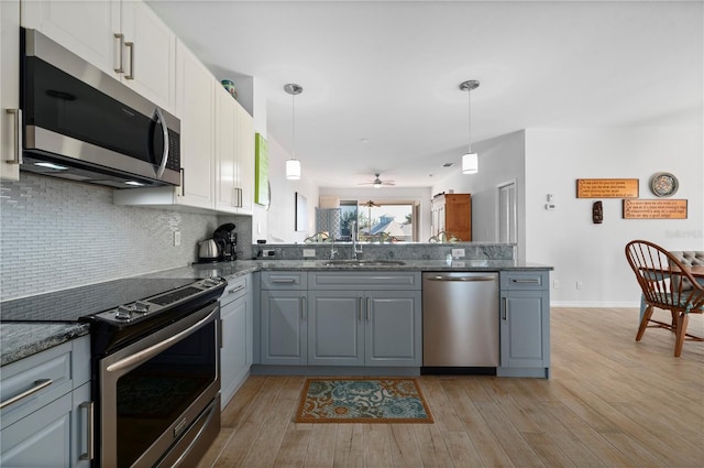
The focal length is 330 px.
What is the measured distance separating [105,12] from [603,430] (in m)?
3.21

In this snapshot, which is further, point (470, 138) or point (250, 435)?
point (470, 138)

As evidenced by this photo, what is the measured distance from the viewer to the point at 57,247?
149cm

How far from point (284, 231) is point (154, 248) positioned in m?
3.87

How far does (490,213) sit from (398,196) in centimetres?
452

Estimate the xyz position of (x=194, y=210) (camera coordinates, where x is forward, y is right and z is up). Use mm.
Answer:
(2482, -1192, 175)

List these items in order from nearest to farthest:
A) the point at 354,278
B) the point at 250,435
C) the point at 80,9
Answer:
the point at 80,9
the point at 250,435
the point at 354,278

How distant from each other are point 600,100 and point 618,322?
2.68 m

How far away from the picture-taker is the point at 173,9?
2197 mm

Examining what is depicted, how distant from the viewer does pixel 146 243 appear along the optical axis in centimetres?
211

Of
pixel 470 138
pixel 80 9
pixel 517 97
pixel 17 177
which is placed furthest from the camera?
pixel 470 138

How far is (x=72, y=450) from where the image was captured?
93 cm

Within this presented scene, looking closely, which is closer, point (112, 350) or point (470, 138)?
point (112, 350)

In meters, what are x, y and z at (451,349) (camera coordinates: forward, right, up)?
(2.51, 0.76, -0.88)

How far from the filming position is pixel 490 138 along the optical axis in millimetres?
5332

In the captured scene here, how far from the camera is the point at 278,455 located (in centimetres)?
165

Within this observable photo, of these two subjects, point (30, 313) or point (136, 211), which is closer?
point (30, 313)

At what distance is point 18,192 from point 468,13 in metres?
2.69

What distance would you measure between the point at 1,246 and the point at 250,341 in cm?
154

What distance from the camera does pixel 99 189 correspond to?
5.74ft

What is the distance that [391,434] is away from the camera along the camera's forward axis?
1.82 m

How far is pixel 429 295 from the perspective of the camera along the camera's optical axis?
2.50 meters

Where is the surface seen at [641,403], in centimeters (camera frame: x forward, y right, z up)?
(214, 189, -111)
